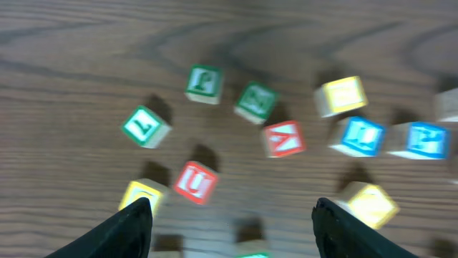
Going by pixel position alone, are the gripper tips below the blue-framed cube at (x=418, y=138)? Yes.
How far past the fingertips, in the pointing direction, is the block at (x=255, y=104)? Counting only the direction the gripper points, the block at (x=255, y=104) is ahead of the jaw tips by 0.139 m.
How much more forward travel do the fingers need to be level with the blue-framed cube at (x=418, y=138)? The forward distance from the fingertips along the approach axis to the blue-framed cube at (x=418, y=138) is 0.120 m.
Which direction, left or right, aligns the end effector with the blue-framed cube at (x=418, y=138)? Relative to my fingers, the blue-framed cube at (x=418, y=138) is on my right.
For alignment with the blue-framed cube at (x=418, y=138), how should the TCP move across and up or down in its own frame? In the tool frame, pointing the fingers straight at the blue-framed cube at (x=418, y=138) calls for a shift of 0.177 m right and 0.031 m down.
